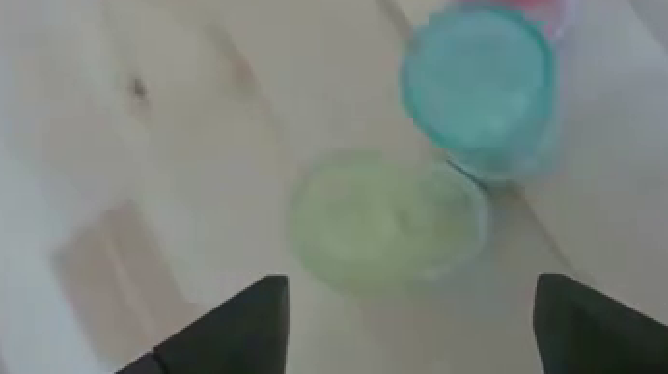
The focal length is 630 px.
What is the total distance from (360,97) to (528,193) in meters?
0.049

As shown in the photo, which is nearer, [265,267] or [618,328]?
[618,328]

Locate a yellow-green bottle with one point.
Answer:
(387, 218)

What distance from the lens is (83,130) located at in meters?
0.197

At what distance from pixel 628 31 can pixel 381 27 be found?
0.194 ft

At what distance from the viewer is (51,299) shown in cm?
19.9

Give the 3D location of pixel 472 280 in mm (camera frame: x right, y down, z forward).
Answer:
(33, 23, 150)

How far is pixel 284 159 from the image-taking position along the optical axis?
0.171m

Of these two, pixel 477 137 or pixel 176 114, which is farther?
pixel 176 114

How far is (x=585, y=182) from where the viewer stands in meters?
0.142

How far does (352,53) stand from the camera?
0.541ft

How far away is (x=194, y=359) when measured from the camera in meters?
0.073

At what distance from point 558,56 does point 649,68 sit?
0.020 metres

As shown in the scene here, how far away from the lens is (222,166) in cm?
17.8

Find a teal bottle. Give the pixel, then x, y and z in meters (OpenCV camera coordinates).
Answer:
(479, 83), at (0.021, -0.015, 0.091)

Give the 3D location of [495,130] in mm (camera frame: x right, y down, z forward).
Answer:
(24, -8, 91)

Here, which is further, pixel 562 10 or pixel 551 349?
pixel 562 10

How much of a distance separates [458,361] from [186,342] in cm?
9.0

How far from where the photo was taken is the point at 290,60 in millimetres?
171
